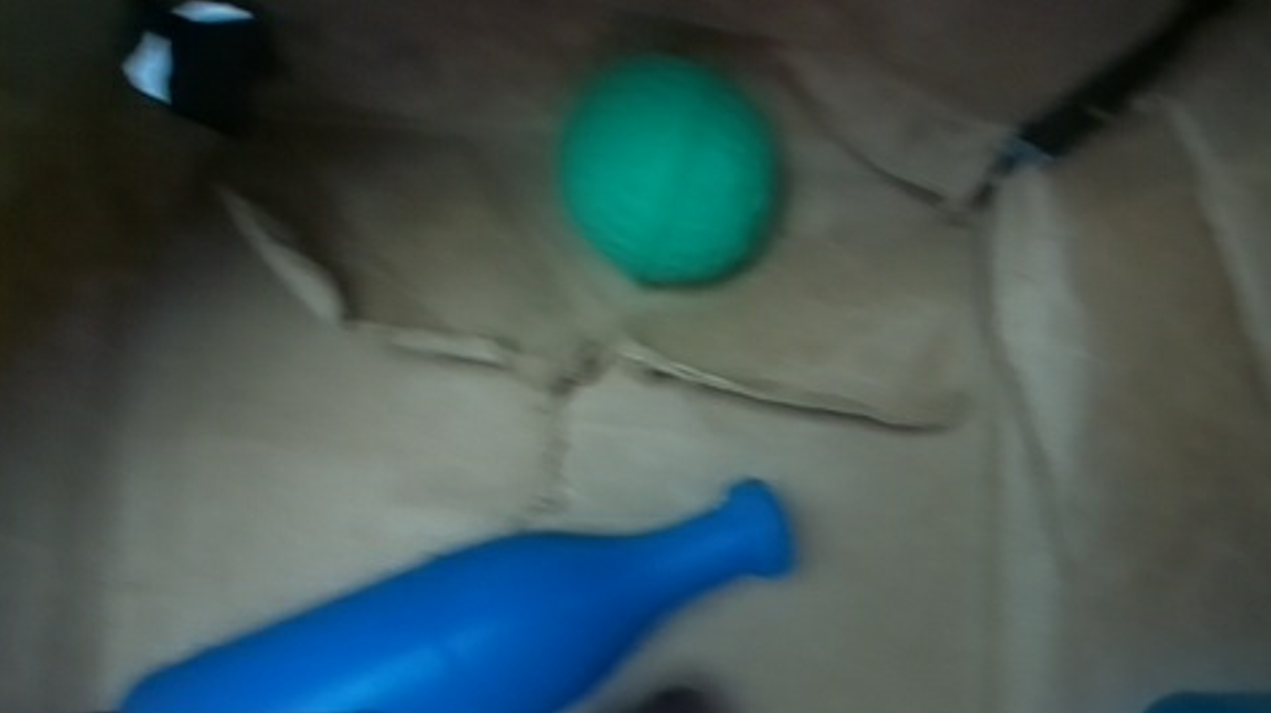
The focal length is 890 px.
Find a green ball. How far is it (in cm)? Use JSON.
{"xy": [671, 170], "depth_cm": 14.7}
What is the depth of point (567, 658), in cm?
13.9
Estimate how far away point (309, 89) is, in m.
0.16
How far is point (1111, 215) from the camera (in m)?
0.15
